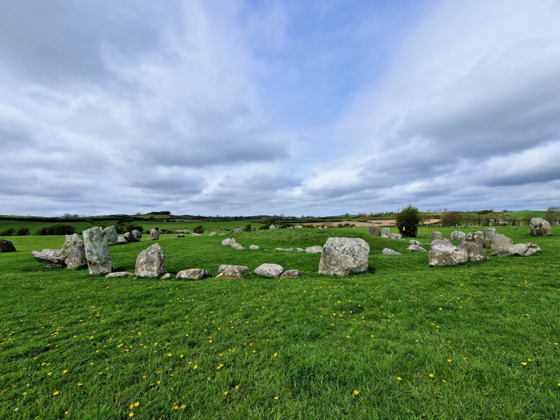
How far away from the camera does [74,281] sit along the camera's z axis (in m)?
13.8

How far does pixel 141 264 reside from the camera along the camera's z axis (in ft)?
49.9

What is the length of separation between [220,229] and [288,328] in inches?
2722

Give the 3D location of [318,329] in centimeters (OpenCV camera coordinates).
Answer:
(127, 389, 709)

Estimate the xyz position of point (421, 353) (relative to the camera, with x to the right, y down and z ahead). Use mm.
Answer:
(3616, 3688, 5574)

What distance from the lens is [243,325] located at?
24.4 feet

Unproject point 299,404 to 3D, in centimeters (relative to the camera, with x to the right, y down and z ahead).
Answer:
(38, 374, 417)

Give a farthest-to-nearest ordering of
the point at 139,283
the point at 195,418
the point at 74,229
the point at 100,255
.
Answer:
the point at 74,229, the point at 100,255, the point at 139,283, the point at 195,418

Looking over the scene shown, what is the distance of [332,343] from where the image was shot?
245 inches

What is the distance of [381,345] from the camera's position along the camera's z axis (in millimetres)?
6059

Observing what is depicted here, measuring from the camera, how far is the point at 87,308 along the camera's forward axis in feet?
29.8

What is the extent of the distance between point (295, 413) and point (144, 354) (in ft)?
14.2

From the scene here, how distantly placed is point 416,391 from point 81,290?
49.9 ft

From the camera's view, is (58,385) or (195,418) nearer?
(195,418)

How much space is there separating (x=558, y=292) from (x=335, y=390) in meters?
11.3

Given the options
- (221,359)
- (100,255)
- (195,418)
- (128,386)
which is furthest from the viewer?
(100,255)

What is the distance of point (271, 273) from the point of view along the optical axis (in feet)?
47.9

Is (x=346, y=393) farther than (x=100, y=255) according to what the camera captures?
No

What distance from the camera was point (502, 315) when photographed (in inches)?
298

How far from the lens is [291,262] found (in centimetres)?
1889

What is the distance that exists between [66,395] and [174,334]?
2670 millimetres

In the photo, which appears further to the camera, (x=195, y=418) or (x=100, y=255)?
(x=100, y=255)

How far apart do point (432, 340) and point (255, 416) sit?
534cm
